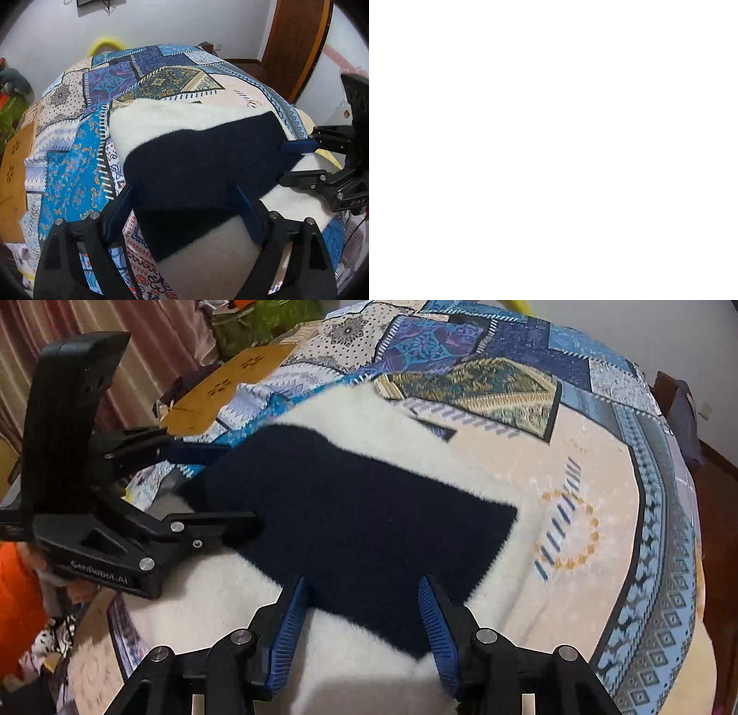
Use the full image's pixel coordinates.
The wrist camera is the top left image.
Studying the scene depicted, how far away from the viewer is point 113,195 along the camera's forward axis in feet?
0.565

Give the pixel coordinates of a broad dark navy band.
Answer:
(203,159)

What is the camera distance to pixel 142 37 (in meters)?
0.963

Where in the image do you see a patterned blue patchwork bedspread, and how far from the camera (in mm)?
(76, 166), 195 mm

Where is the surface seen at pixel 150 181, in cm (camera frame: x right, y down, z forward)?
(-3.0, 2.8, 11.7)

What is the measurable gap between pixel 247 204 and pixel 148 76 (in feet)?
1.210

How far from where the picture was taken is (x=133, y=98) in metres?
0.266

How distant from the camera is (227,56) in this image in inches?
62.05

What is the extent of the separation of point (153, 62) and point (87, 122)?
355mm

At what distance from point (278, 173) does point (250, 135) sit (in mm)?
55

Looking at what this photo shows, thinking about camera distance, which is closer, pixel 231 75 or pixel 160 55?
pixel 231 75

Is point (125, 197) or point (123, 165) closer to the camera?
point (125, 197)

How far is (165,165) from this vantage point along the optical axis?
0.124m

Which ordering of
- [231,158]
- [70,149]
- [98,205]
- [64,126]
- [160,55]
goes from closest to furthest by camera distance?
1. [231,158]
2. [98,205]
3. [70,149]
4. [64,126]
5. [160,55]

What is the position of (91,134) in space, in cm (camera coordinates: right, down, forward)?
(-17.7, -2.8, 22.5)

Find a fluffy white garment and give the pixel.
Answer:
[175, 120]

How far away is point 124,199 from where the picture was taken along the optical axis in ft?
0.286

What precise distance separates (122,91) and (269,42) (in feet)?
7.472

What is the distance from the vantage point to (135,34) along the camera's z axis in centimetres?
90.6

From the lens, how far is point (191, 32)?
1.121m
